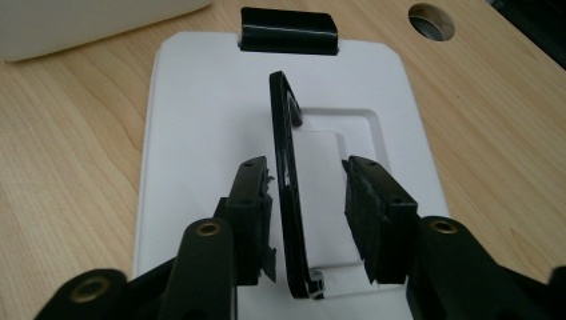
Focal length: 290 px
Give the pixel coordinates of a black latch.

(287, 30)

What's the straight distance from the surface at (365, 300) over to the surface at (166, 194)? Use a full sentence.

The vector from the surface at (365, 300) to the surface at (166, 194) has a length of 12 cm.

